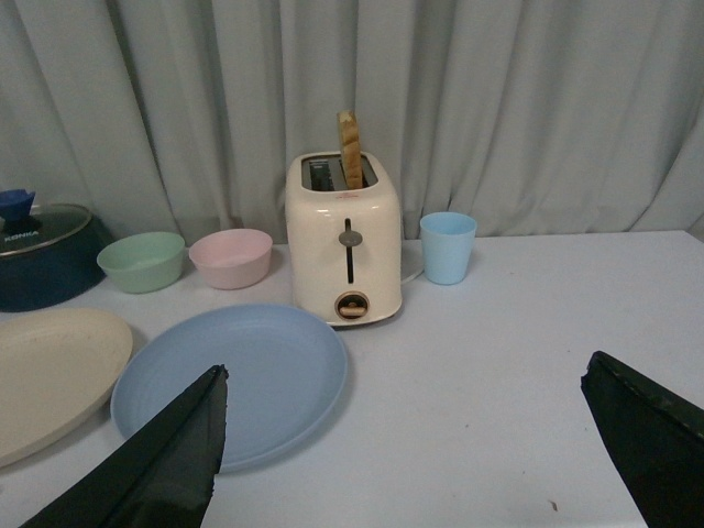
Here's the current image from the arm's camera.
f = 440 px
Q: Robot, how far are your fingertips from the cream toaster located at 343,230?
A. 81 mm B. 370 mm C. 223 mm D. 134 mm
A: B
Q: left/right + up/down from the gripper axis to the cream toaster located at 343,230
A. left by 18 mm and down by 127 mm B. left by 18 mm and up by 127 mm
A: A
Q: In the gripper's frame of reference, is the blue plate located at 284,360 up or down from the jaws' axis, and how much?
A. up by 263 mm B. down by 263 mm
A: B
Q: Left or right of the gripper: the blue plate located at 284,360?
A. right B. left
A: B
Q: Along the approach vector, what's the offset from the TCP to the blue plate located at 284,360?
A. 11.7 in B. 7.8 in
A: A
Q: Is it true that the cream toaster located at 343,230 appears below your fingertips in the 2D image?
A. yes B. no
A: B
